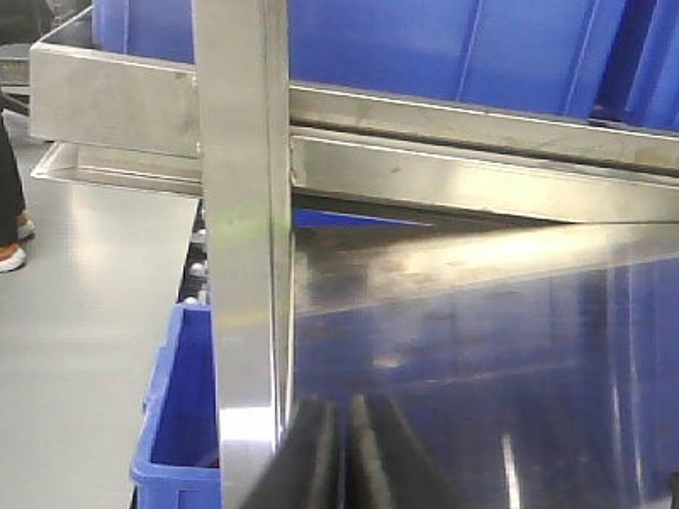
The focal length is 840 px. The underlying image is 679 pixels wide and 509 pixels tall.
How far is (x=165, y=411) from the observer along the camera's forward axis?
2.984 ft

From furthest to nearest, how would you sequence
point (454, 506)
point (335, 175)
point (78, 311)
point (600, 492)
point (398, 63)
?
point (78, 311) > point (398, 63) > point (335, 175) > point (600, 492) > point (454, 506)

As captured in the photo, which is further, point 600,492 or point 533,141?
point 533,141

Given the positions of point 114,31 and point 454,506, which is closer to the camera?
point 454,506

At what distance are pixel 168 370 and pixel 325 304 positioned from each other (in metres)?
0.484

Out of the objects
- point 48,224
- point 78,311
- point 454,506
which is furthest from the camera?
point 48,224

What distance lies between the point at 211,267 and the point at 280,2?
199 mm

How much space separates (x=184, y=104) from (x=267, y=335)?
18.8 cm

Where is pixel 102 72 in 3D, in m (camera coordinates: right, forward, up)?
(-0.173, 0.617, 0.134)

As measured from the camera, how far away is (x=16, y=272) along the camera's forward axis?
2.274 m

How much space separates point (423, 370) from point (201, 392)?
73.3 cm

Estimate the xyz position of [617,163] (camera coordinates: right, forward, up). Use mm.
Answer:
(228, 689, 75)

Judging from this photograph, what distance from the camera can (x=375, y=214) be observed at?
65.4cm

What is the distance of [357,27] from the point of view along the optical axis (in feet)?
2.339

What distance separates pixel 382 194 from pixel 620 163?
207mm

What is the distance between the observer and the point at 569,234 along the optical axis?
2.056 feet

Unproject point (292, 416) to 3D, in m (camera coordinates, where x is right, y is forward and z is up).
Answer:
(-0.006, 0.111, -0.021)

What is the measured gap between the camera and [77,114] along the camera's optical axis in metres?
0.628

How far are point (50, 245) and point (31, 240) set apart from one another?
72mm

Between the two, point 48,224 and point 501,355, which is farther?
point 48,224

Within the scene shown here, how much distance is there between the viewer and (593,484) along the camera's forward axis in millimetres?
365

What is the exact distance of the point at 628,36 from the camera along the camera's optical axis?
0.745 metres

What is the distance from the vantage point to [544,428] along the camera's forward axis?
1.313 feet
